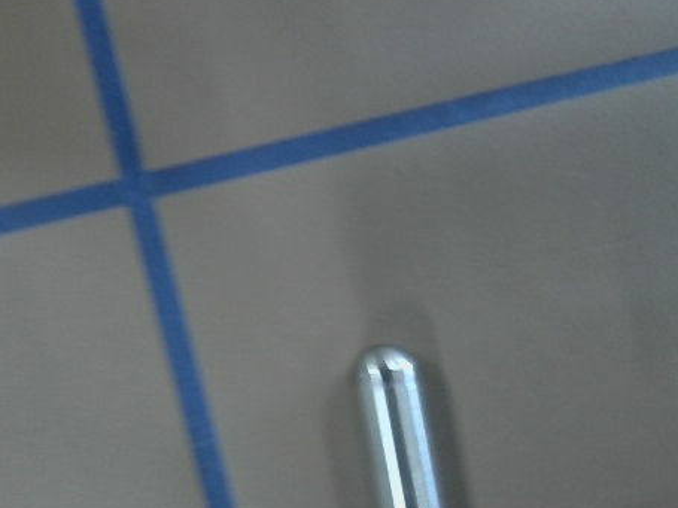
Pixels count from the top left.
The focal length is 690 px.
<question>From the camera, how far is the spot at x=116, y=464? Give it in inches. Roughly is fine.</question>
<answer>roughly 9 in</answer>
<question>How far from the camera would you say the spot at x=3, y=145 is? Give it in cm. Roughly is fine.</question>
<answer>roughly 25 cm</answer>
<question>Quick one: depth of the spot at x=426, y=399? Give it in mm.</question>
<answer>roughly 245 mm</answer>
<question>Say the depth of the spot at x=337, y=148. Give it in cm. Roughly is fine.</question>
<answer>roughly 25 cm</answer>
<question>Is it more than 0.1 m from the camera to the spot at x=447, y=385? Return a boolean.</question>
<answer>true</answer>
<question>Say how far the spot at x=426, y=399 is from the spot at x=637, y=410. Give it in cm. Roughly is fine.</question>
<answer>roughly 8 cm</answer>
